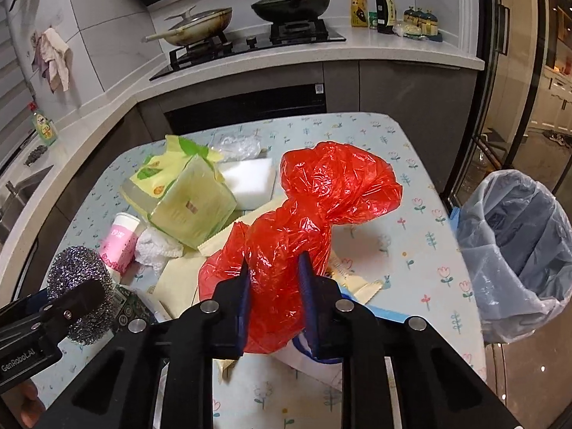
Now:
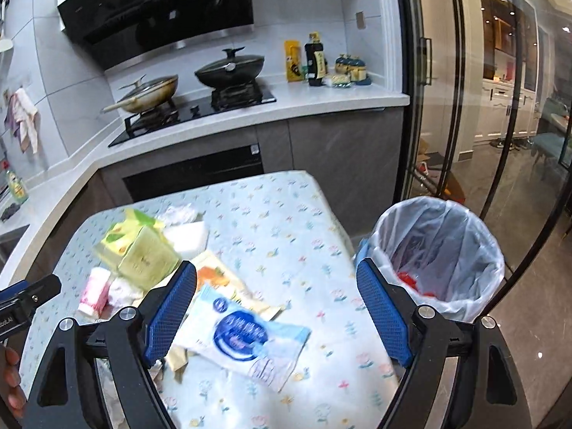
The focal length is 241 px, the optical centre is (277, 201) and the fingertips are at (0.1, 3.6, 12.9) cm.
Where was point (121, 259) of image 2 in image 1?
[157, 203]
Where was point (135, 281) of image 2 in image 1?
[173, 233]
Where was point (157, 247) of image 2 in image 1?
[209, 187]
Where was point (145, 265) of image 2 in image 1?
[190, 212]
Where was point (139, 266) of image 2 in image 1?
[181, 214]
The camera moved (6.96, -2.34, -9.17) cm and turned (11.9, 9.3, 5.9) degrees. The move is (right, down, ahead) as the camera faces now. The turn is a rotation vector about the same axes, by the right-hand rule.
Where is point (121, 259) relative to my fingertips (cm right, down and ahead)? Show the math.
Same point in image 1: (157, 203)
Lens distortion: too large to triangulate
Estimated depth ≈ 26.7 cm
Right of the camera ≈ -20.8 cm
Down from the camera ≈ 7.8 cm
From the fingertips = (right, down, depth) - fingertips = (-20.8, 7.8, 26.7) - (0.1, 3.6, 12.9) = (-20.9, 4.2, 13.8) cm
Would the fingertips close on that exact spot? no
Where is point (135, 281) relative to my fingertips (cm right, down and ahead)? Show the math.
Same point in image 1: (173, 233)
Lens distortion: too large to triangulate
Estimated depth ≈ 28.3 cm
Right of the camera ≈ -20.0 cm
Down from the camera ≈ 11.2 cm
From the fingertips = (right, down, depth) - fingertips = (-20.0, 11.2, 28.3) - (0.1, 3.6, 12.9) = (-20.1, 7.6, 15.4) cm
Would the fingertips close on that exact spot? no
